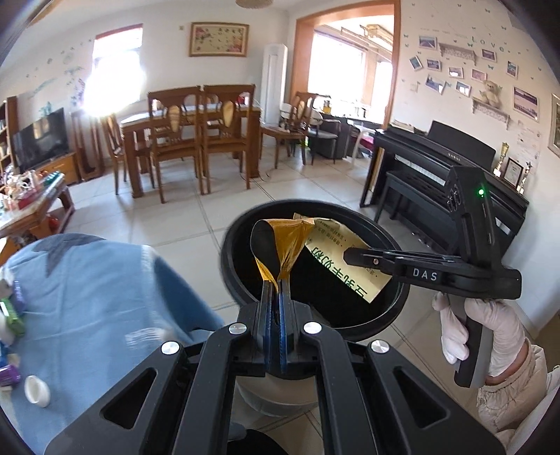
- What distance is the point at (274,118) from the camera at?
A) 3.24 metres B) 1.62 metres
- A
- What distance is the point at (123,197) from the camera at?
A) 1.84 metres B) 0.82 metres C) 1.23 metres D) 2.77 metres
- A
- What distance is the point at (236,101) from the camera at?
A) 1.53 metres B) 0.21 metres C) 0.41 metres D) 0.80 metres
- A
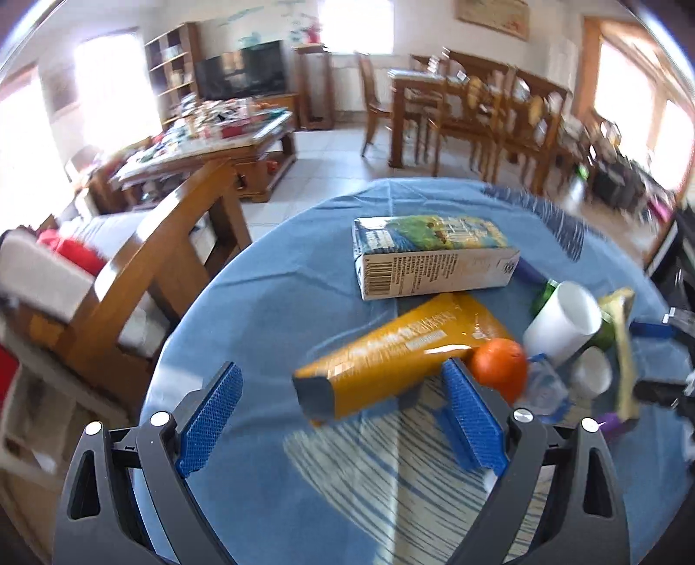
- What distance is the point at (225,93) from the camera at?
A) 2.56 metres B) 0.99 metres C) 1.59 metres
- A
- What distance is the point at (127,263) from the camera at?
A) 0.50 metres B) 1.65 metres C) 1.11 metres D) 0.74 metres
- A
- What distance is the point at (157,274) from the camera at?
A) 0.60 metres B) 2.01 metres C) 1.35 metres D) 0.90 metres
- A
